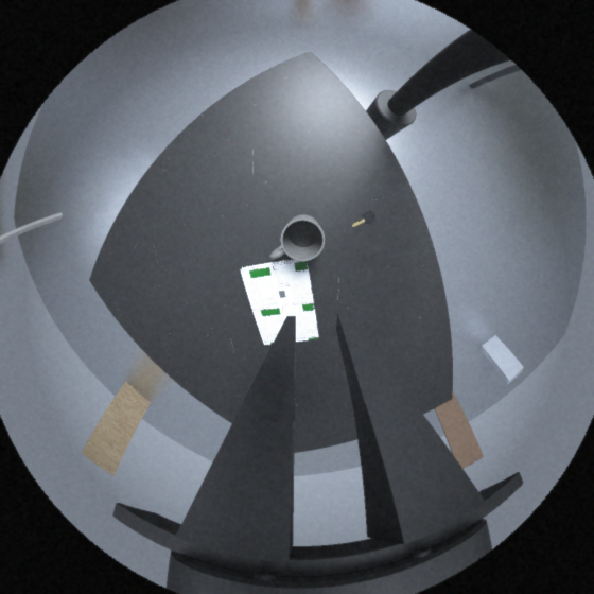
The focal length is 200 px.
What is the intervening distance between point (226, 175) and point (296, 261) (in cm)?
23.1

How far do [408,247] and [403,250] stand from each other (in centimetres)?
1.5

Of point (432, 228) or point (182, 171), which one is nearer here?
point (182, 171)

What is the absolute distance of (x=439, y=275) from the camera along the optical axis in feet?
1.321

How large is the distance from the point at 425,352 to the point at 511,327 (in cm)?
211.4

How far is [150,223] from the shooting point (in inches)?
14.60

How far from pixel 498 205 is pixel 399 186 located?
1.386 m

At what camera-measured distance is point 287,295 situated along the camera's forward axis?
43.4cm

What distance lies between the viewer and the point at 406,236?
36.8 cm

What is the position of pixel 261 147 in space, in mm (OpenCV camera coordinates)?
(-68, -286, 303)

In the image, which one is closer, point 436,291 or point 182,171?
point 182,171

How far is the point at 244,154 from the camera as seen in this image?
308mm

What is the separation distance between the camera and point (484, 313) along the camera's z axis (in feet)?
3.895

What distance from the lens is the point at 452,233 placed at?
36.96 inches

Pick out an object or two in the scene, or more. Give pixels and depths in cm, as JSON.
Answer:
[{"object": "book", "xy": [281, 298], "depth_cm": 43.9}, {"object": "mug", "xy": [300, 239], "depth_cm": 38.3}, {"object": "key", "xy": [367, 219], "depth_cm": 35.7}]

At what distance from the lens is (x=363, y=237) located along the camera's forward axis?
37.8 cm

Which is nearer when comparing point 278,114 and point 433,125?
point 278,114

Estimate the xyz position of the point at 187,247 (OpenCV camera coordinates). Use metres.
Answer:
(-0.253, -0.114, 0.400)
